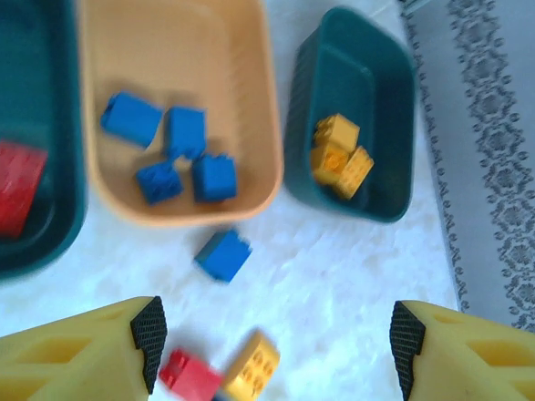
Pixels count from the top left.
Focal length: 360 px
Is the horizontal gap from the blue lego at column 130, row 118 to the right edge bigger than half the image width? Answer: yes
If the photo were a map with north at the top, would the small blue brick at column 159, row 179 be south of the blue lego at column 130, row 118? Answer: yes
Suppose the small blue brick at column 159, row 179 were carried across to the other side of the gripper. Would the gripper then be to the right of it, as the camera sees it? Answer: no
